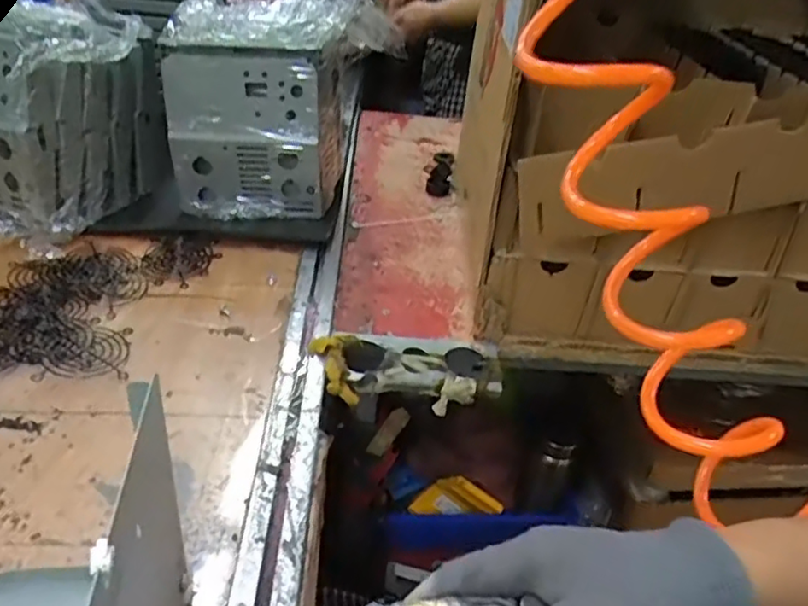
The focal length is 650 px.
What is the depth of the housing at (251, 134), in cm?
66.5
